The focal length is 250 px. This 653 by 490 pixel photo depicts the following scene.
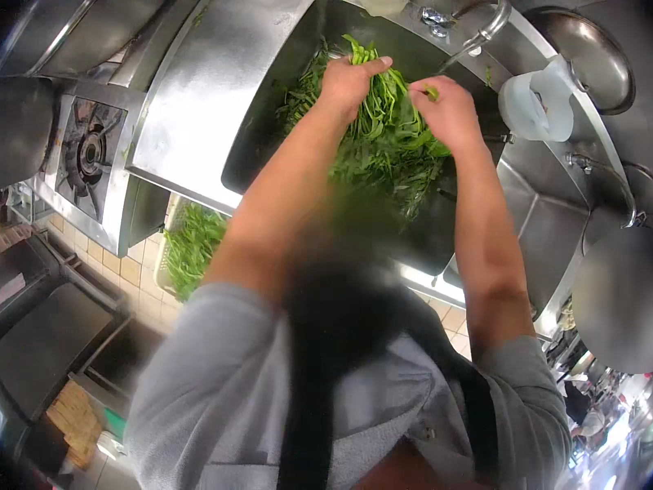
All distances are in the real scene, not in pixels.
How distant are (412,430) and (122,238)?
0.710 m

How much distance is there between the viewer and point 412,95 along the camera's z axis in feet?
1.018

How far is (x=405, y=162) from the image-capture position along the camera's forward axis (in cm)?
68.7

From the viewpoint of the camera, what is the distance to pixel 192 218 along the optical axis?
0.621 meters

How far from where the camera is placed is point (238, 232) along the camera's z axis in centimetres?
27.2

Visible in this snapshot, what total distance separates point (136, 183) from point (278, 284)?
1.616 ft

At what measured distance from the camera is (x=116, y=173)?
0.406m

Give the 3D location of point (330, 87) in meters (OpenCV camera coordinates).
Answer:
(0.005, -0.208, 0.287)

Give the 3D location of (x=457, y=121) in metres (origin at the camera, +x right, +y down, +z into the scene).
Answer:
(0.173, -0.166, 0.273)

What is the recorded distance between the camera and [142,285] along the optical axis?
135.6 cm

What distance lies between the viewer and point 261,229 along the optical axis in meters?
0.268

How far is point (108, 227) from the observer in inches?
17.57

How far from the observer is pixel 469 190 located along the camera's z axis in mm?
285

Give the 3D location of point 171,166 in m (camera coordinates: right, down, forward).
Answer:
(-0.308, -0.154, 0.413)
